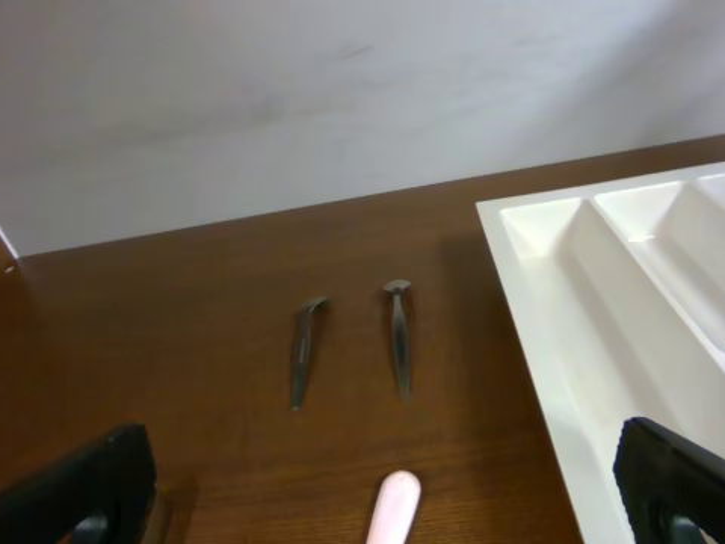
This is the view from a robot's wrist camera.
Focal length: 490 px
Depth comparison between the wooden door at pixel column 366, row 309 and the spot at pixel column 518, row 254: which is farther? This photo doesn't show any wooden door.
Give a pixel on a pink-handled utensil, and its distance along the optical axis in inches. column 394, row 506, 9.9 inches
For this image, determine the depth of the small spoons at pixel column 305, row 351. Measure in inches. Estimated at 15.1 inches.
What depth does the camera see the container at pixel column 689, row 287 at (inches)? Roughly 13.8 inches.
